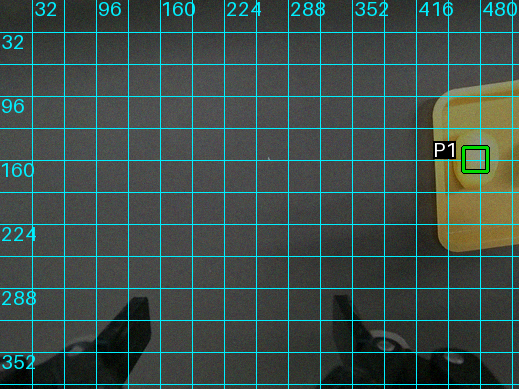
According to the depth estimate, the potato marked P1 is 46.9 cm from the camera.
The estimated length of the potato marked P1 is 9.1 cm.
